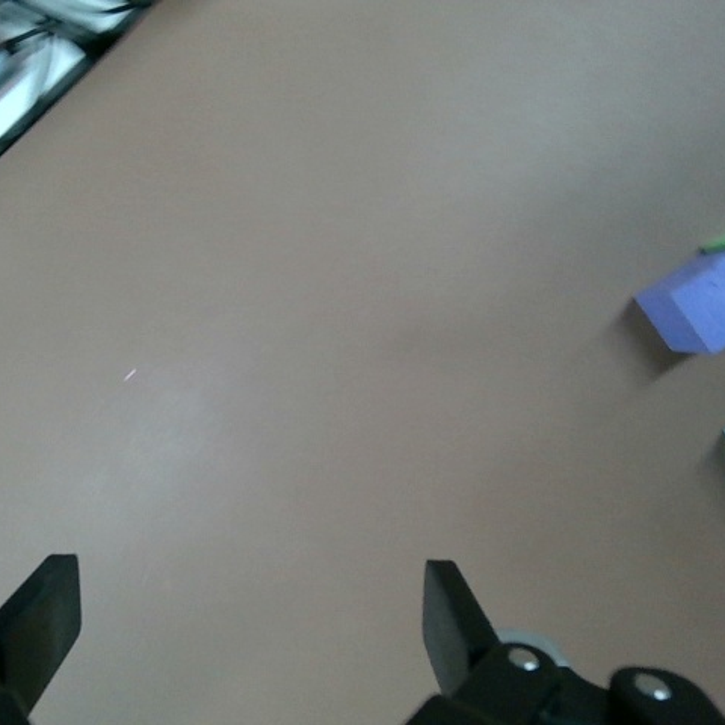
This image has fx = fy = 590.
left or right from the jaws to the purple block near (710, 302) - right
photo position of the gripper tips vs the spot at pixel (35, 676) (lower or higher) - higher
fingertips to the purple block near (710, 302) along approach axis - 28.9 centimeters
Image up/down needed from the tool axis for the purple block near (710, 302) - up
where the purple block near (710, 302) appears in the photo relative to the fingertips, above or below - above
